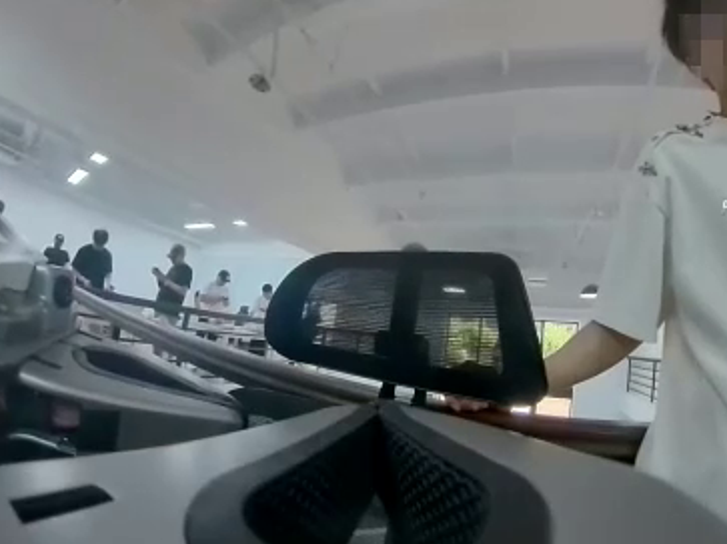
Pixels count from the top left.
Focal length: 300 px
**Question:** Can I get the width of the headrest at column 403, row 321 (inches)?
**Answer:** About 7.2 inches, judging by the image.

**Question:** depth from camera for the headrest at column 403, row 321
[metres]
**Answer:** The headrest at column 403, row 321 sits about 0.391 metres away.

